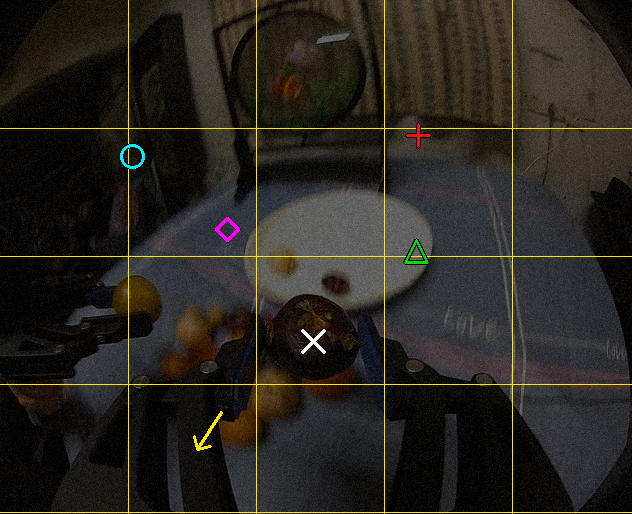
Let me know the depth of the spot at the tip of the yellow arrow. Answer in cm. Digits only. 4.2
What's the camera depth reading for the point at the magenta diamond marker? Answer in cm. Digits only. 45.3
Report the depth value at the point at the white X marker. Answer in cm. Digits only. 10.9
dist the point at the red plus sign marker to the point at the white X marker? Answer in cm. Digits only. 108.5
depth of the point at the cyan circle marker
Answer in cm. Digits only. 162.1
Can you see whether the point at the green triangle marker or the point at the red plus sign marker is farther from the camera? point at the red plus sign marker
